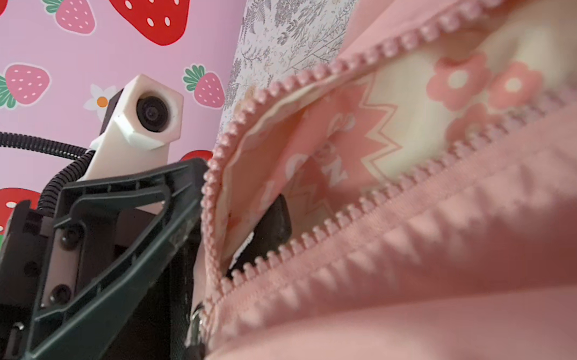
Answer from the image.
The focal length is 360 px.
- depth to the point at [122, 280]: 10 cm.
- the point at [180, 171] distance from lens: 11 cm.
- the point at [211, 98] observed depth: 70 cm.
